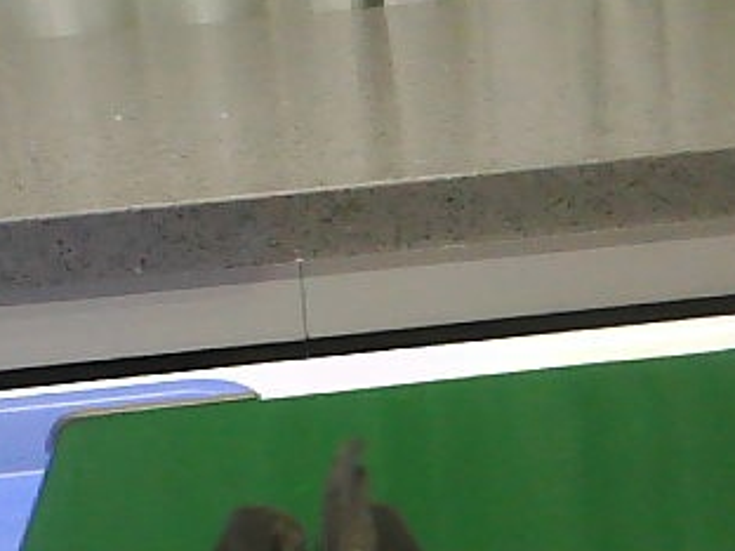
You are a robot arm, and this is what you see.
How far is pixel (418, 191) from me, looking through this camera (millimeters)?
roughly 603 millimeters
Tell me how far into the scene pixel (48, 384) sits, measured from the camera. I need it in millimeters.
roughly 636 millimeters
depth of pixel (488, 210)
I need it in millimeters.
roughly 611 millimeters
How far does pixel (418, 191) sit from pixel (488, 210) (millimeters)?
roughly 39 millimeters
